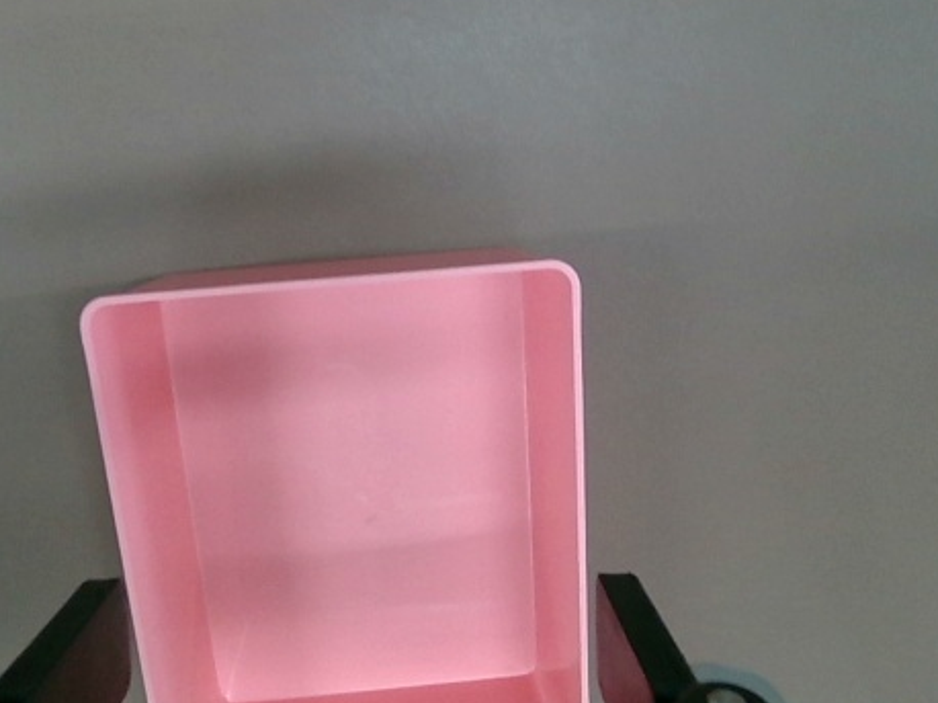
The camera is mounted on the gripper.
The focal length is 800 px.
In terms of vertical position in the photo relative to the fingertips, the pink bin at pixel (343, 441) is further up.
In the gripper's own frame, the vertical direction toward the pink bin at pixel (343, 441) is down.
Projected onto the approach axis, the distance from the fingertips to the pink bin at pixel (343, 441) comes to 13.1 in.
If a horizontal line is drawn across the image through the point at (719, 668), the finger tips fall above it.
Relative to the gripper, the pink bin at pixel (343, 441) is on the left.
